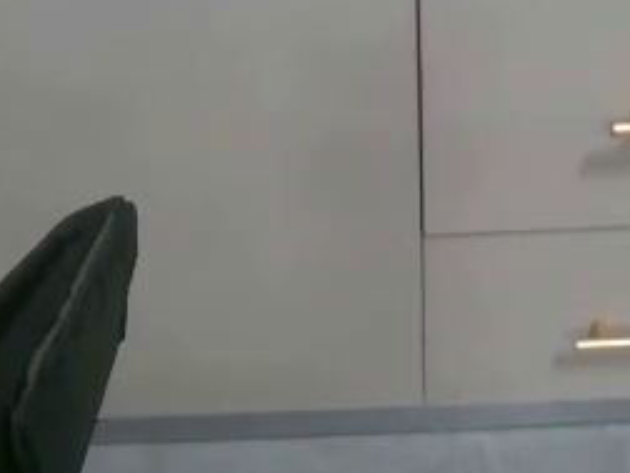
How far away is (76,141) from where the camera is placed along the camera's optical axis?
615mm

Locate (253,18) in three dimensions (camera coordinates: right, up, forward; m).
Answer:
(-0.039, 0.140, 0.533)

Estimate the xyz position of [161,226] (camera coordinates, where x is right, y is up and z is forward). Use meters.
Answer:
(-0.122, 0.008, 0.671)

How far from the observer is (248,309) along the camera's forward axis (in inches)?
29.08

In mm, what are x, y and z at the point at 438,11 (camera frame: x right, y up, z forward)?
(79, 143, 520)

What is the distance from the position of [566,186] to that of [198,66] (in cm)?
28.7

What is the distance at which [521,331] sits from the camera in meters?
0.737

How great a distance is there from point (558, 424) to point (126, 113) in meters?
0.511

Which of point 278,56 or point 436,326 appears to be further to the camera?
point 436,326

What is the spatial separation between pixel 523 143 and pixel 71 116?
1.067 ft

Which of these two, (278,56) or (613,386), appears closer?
(278,56)

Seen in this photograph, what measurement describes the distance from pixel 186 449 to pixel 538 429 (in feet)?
1.155

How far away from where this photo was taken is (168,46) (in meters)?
0.555

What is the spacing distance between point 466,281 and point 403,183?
4.90 inches

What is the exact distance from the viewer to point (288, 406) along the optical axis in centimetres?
82.5

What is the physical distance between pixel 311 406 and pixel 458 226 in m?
0.273

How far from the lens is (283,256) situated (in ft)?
2.254

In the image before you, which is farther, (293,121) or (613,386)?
(613,386)

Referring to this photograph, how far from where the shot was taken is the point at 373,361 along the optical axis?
0.777m

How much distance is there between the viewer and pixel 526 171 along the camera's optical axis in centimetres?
61.0

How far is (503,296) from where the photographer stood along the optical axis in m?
0.708
